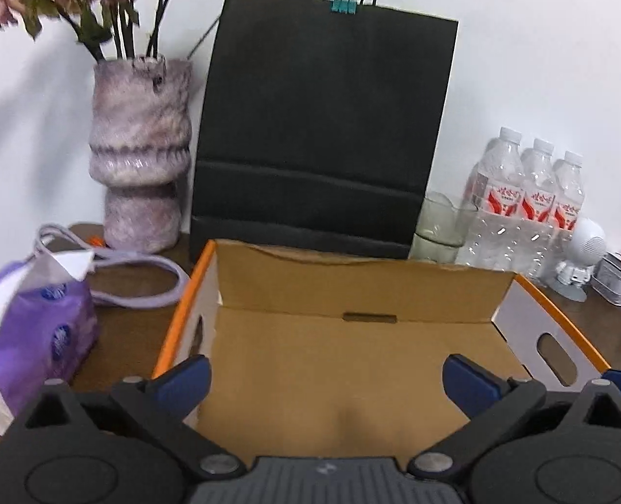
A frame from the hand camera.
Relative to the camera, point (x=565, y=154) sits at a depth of 0.447 metres.
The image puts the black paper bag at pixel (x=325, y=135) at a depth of 0.368 metres.
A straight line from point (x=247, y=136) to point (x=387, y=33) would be 0.184 metres long.
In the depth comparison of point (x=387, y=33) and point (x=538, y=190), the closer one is point (x=387, y=33).
